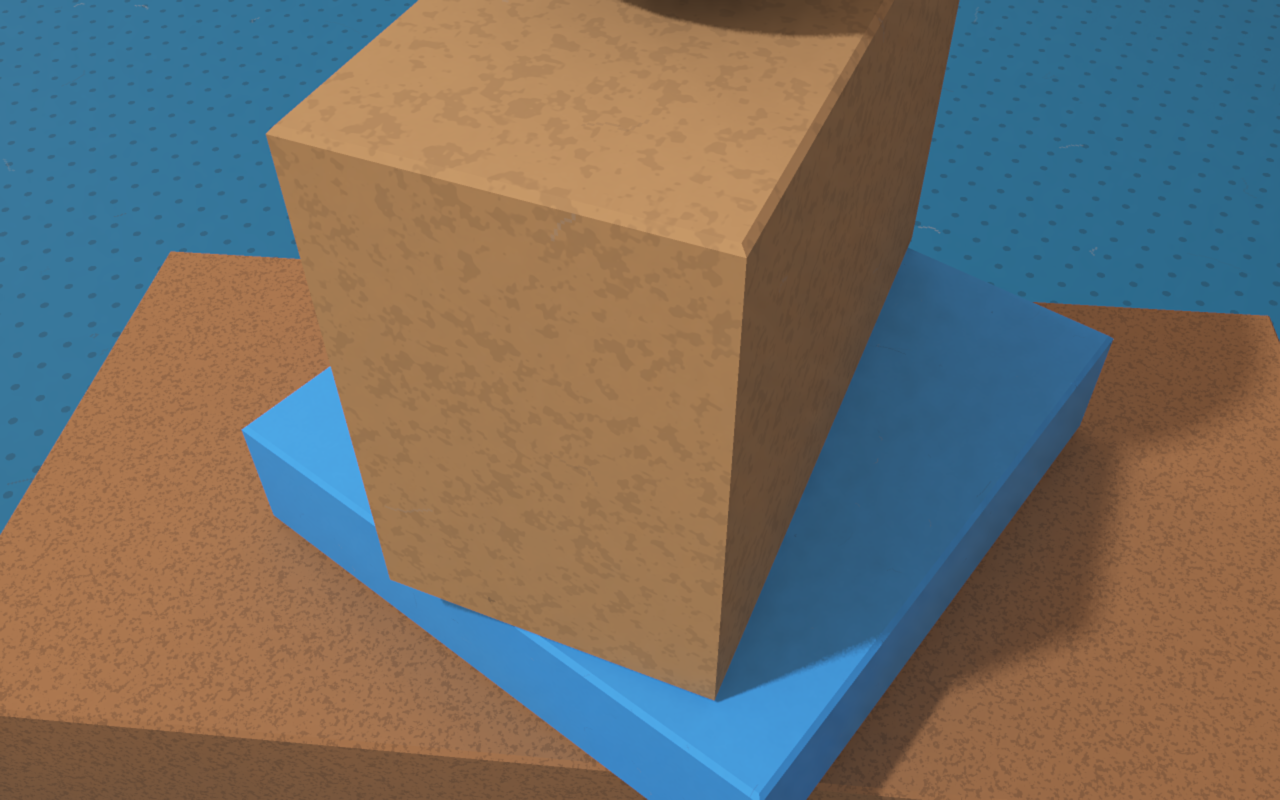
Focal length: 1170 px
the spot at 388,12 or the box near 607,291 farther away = the spot at 388,12
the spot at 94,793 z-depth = 19.9 centimeters
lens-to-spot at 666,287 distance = 10.6 centimeters
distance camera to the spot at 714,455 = 11.9 centimeters
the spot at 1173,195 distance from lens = 38.3 centimeters
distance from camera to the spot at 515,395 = 12.6 centimeters
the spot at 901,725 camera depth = 17.8 centimeters
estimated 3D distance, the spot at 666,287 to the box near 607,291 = 0.6 centimeters
